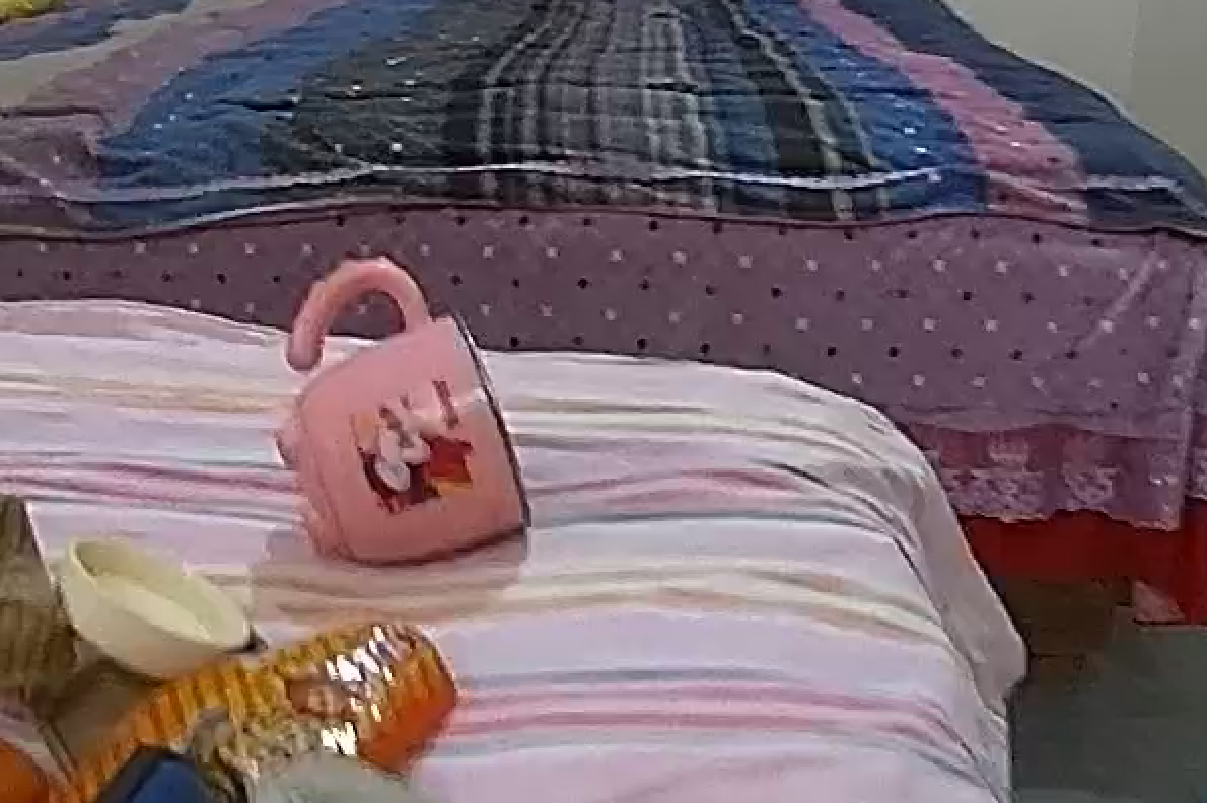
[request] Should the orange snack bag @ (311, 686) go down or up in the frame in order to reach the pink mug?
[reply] Up
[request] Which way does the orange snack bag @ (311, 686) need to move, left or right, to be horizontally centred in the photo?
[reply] Right
